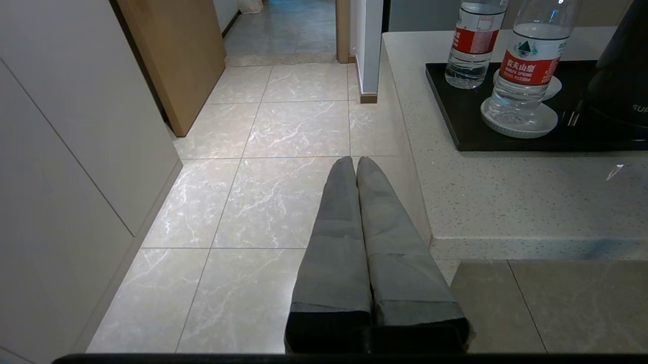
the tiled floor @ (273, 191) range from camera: 1.7 metres
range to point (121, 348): 1.1 metres
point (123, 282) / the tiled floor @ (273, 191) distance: 0.7 metres
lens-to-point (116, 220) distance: 1.3 metres
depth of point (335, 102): 2.3 metres
